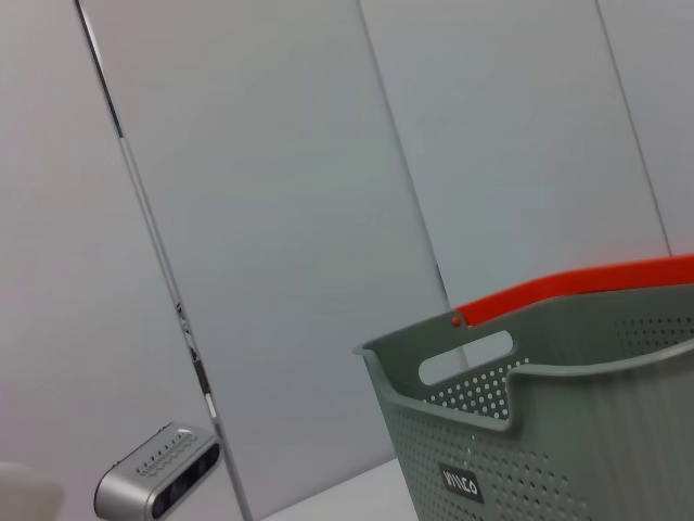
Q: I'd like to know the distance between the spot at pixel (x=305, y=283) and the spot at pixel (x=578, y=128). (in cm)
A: Roughly 42.1cm.
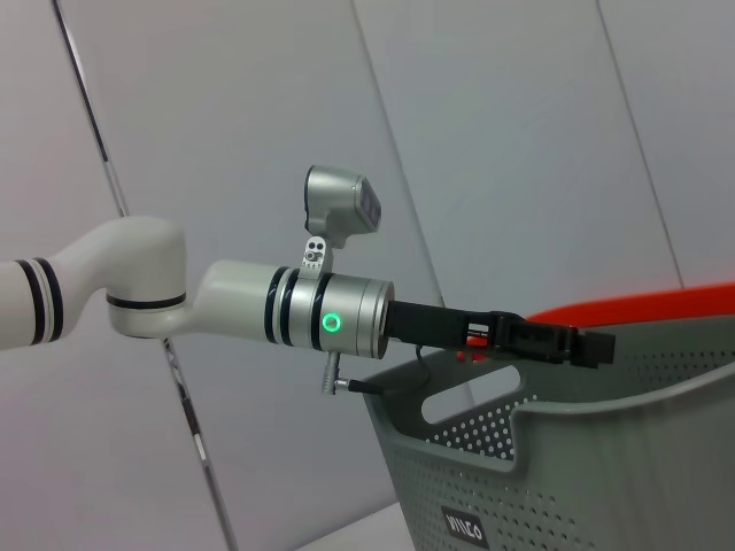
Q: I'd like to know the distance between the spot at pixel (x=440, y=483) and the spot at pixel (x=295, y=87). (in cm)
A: Roughly 61.8cm.
